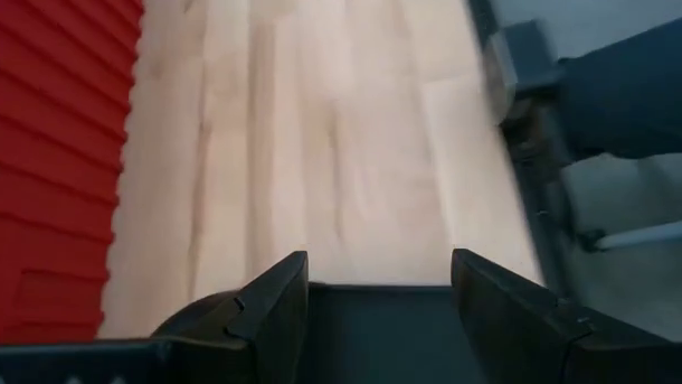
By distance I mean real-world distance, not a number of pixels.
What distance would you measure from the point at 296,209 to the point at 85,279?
167 mm

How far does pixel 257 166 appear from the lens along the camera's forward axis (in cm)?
28.4

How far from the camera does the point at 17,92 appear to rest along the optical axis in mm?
239

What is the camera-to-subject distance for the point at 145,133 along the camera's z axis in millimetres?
333

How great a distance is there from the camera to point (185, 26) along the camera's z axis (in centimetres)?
37.1

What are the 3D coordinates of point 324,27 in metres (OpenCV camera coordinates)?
(-0.014, -0.142, 0.315)

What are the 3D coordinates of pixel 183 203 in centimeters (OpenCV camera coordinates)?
(-12.8, 0.9, 29.5)

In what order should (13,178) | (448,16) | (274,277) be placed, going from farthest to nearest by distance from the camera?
(448,16), (13,178), (274,277)

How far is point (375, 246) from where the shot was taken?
23.1 centimetres

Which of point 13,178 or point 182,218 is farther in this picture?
point 182,218

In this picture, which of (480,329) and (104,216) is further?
(104,216)

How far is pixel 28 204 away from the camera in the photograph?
236mm

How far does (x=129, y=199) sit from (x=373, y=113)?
0.220m

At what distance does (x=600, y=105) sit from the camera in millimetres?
174

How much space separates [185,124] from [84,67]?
0.088 metres

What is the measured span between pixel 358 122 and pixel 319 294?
12.6cm

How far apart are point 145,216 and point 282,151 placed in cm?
12.9

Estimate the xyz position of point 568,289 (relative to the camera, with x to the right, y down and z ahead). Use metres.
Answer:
(0.123, 0.053, 0.192)

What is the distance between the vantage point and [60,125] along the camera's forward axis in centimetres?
26.8

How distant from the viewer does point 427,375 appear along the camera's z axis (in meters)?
0.195

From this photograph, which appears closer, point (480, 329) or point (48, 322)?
point (480, 329)

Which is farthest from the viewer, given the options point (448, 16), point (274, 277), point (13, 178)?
point (448, 16)

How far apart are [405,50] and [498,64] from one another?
0.094 meters
